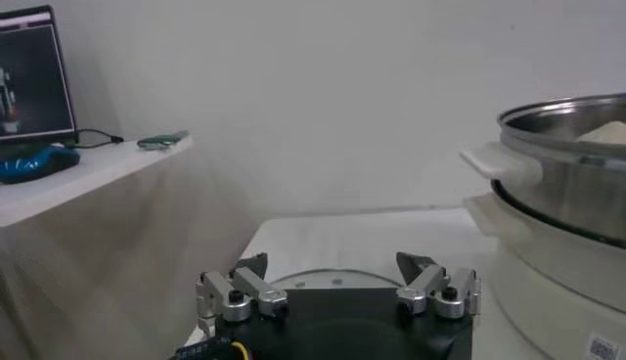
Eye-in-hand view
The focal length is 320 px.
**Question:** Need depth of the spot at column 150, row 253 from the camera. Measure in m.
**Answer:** 0.80 m.

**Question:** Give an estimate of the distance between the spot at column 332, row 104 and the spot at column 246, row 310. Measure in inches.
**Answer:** 20 in.

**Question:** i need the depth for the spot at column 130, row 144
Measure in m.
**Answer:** 0.57 m.

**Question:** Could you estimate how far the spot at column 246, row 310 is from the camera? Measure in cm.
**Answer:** 15 cm.

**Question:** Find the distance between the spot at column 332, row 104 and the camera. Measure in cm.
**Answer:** 62 cm.

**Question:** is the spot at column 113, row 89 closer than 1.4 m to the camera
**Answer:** Yes.

